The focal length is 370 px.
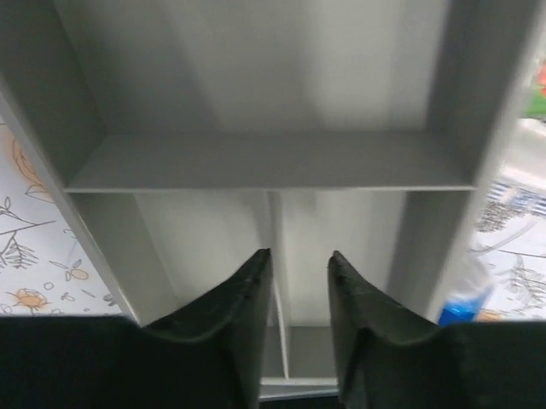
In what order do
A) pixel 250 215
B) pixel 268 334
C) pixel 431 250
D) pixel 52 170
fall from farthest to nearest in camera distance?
pixel 268 334 > pixel 250 215 > pixel 431 250 > pixel 52 170

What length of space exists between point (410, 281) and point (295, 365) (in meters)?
0.088

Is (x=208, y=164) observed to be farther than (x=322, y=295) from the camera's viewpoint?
No

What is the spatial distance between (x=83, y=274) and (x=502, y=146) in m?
0.213

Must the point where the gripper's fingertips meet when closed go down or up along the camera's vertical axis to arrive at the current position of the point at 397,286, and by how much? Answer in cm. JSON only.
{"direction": "down", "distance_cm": 2.3}

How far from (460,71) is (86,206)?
132mm

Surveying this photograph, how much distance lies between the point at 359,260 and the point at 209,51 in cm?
12.2

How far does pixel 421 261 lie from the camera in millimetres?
157

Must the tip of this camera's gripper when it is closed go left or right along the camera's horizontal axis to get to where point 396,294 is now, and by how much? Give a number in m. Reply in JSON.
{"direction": "right", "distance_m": 0.056}

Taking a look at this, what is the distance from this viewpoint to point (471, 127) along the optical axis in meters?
0.108

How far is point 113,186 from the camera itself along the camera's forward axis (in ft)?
0.399

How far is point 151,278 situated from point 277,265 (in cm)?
6.1

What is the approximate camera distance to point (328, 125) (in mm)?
137

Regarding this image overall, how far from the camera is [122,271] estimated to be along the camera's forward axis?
0.509 feet

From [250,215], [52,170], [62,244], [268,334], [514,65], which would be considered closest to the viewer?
[514,65]

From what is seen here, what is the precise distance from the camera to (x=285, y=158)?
0.414 feet

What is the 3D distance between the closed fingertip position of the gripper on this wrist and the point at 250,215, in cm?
3.4

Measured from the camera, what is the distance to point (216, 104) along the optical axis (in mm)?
135

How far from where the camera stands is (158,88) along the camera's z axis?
133 millimetres

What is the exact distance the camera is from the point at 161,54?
12.5 cm

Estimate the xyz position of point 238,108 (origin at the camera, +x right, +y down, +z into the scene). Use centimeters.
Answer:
(-1.2, -3.5, 13.5)

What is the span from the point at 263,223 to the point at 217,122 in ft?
0.182

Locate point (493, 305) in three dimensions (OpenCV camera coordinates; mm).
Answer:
(133, 61, 208)

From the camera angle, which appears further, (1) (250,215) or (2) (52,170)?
(1) (250,215)

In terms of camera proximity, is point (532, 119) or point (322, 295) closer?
point (532, 119)

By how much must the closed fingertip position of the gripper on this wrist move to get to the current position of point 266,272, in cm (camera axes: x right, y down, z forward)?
(-1.2, 0.2, -3.0)

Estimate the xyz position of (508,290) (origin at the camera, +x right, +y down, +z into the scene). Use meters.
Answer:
(0.135, 0.050, 0.198)
